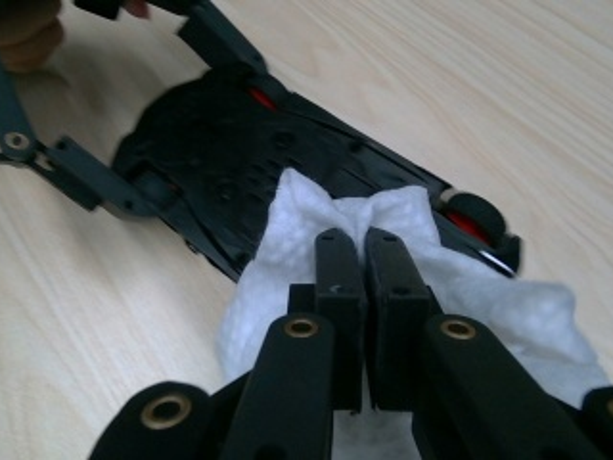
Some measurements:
Question: Please report the distance between the lens and the white wipe at (479, 296). In centimeters, please.
Answer: The camera's distance to the white wipe at (479, 296) comes out to 8.4 cm.

Question: Figure out the depth difference between the spot at pixel (35, 296) and the closer spot at pixel (297, 317)
In centimeters, please.
Answer: From the viewpoint, the spot at pixel (35, 296) is farther than the spot at pixel (297, 317) by approximately 8.7 cm.

Question: Can you tell how far the spot at pixel (68, 321) is from the camera (centimeters)?
Answer: The distance between the lens and the spot at pixel (68, 321) is 15.1 cm.

